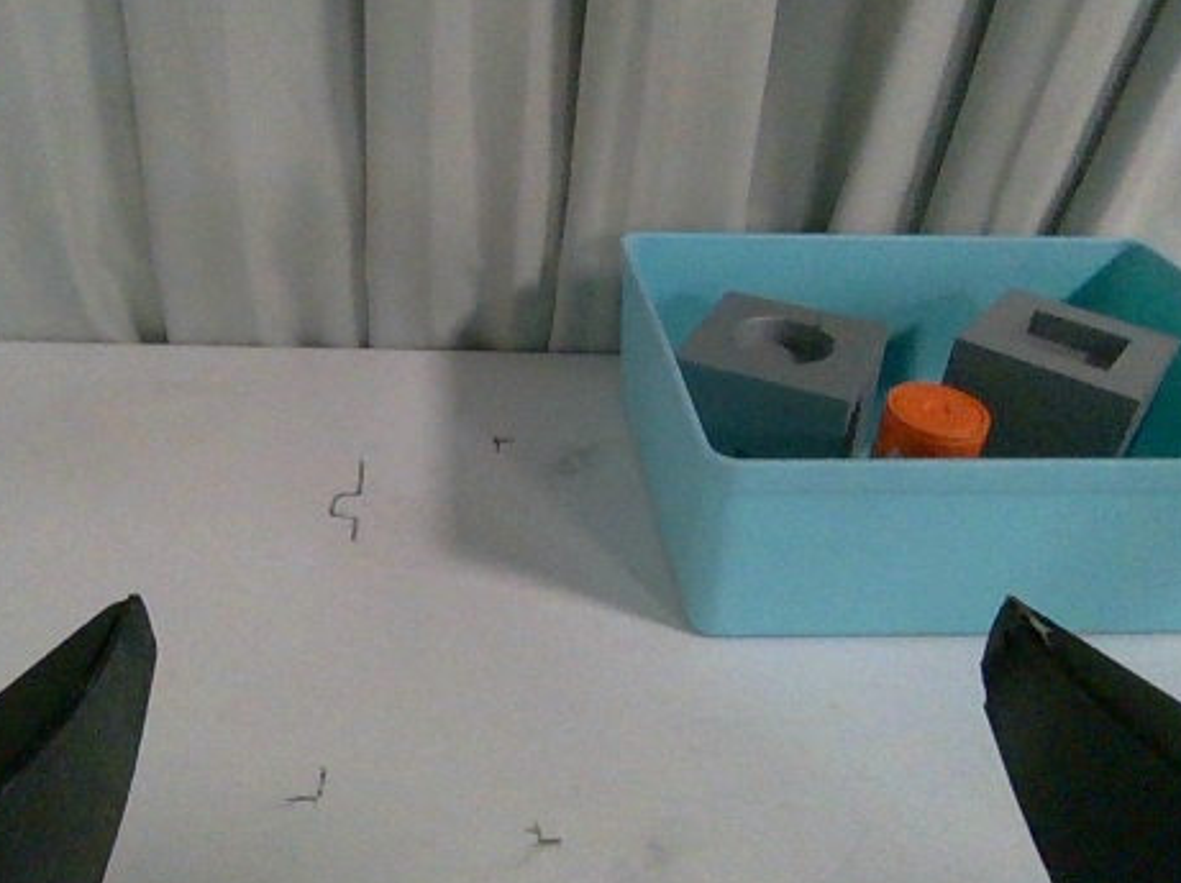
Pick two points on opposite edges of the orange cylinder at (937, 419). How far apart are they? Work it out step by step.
Actual span: about 4.7 cm
Edge pixels: (882, 419), (990, 419)
Apparent span = 990 - 882 = 108 px
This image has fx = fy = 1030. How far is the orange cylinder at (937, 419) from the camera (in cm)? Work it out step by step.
Depth = focal length * actual span / apparent span = 1030 * 4.7 / 108 = 44.8 cm
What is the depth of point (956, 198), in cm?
61.7
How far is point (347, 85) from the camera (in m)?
0.58
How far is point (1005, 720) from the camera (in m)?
0.10
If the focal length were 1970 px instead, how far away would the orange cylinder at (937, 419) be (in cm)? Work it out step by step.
Depth = focal length * actual span / apparent span = 1970 * 4.7 / 108 = 85.7 cm
